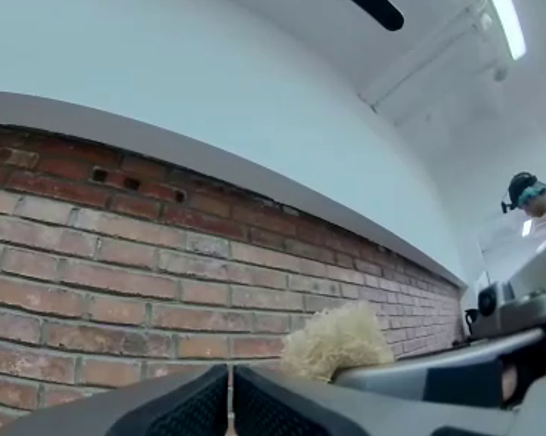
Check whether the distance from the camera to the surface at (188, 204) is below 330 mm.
no
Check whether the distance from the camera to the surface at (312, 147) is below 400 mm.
no
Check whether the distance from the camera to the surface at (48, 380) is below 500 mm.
yes
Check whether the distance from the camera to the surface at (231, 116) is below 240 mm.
no
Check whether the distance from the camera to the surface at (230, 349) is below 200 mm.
no
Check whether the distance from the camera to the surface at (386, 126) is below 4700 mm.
yes
